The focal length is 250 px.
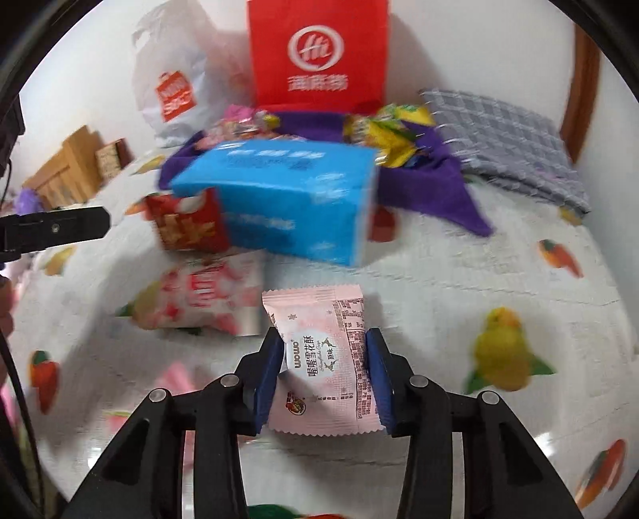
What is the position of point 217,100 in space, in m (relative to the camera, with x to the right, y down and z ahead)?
(-0.194, -0.308, 0.331)

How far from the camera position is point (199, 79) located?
0.285 m

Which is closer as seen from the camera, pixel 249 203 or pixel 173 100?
pixel 249 203

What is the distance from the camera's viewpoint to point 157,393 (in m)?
0.061

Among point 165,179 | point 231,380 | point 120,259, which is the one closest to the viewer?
point 231,380

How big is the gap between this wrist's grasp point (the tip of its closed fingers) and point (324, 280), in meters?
0.048

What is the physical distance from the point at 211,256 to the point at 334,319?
12.4 cm

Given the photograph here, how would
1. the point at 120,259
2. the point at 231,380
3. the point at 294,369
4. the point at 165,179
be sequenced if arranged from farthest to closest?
the point at 165,179 → the point at 120,259 → the point at 294,369 → the point at 231,380

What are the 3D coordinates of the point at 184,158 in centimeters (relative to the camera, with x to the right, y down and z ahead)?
(-17.2, -13.8, 24.1)

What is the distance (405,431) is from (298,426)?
0.158ft

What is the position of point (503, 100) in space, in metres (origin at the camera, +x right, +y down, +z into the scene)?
(0.379, -0.365, 0.319)

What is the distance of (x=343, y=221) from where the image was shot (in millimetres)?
145

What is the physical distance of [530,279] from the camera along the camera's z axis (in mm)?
162

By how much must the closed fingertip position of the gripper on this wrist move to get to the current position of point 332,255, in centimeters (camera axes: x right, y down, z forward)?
(0.4, -4.8, 3.9)

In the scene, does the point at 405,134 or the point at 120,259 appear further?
the point at 405,134

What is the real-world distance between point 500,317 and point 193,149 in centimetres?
38.4

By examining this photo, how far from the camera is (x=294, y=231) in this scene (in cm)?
16.3

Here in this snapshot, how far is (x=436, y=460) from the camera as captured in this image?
0.137 ft

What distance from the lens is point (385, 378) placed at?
77 millimetres

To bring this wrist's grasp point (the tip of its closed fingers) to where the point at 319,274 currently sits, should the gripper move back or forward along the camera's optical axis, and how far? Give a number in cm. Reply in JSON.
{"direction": "forward", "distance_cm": 4.0}

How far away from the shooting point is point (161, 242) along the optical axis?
179mm

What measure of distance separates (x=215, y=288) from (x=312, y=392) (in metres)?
0.086

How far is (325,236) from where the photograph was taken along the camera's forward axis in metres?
0.157

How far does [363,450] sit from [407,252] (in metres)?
0.142

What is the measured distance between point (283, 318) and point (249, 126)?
0.865ft

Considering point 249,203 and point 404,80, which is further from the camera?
point 404,80

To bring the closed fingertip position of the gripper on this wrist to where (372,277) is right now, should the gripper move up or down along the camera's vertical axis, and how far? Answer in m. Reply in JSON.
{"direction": "up", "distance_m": 0.033}
